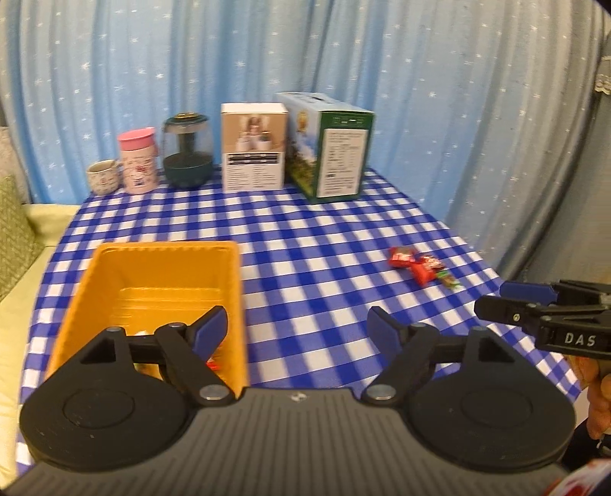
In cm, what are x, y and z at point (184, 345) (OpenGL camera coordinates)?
(-3.6, -3.3, -8.1)

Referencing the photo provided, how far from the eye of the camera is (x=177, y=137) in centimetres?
56.5

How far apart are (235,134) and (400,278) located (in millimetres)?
425

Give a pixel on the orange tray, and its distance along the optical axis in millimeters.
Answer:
(153,275), 367 millimeters

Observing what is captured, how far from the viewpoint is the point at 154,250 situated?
35.3cm

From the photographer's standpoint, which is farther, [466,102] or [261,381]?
[466,102]

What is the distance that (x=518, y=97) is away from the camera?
0.71m

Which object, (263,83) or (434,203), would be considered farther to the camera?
(434,203)

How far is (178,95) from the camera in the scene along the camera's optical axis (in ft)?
2.45

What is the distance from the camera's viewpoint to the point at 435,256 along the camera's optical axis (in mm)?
500

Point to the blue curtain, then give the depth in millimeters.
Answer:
[267,57], 634 millimeters

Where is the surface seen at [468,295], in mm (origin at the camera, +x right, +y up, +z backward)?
(295, -95, -422)

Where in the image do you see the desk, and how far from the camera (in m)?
(344, 244), 0.505 m

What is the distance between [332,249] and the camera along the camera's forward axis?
49.2 cm

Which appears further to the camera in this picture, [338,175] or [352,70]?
[352,70]

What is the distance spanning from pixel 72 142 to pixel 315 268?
41.44 inches

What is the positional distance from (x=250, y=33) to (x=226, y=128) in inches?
16.57

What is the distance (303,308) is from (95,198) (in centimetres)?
55.8

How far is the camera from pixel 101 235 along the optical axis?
45.1cm

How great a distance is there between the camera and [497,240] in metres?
1.06
